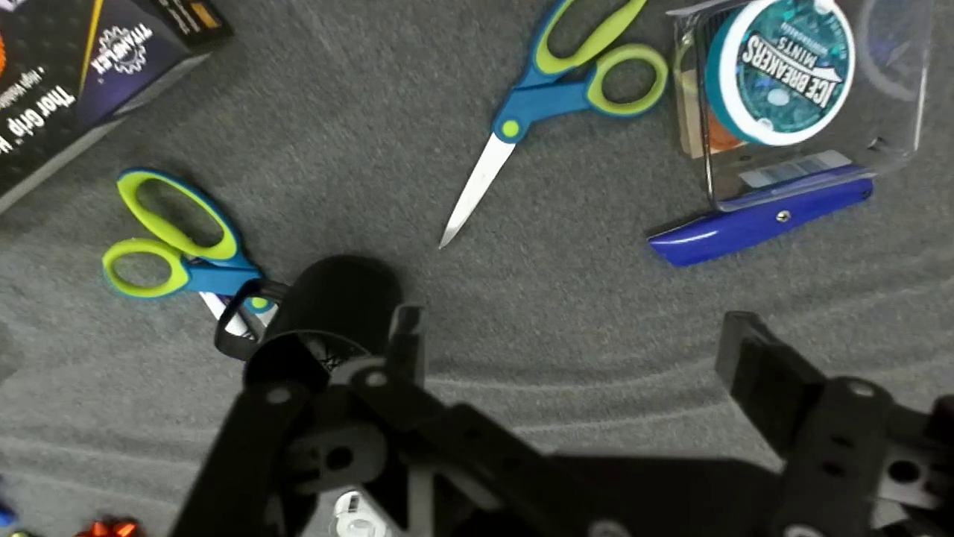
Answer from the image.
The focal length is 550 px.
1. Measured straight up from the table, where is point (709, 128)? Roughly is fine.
0.04 m
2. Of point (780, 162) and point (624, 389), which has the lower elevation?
Point (624, 389)
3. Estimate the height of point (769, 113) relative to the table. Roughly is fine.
0.06 m
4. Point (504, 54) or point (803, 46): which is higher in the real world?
Point (803, 46)
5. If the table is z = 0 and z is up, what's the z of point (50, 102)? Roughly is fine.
0.06 m
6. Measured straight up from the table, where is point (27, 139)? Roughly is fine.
0.06 m
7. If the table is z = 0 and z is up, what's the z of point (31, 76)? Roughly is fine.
0.06 m
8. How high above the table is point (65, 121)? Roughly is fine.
0.06 m
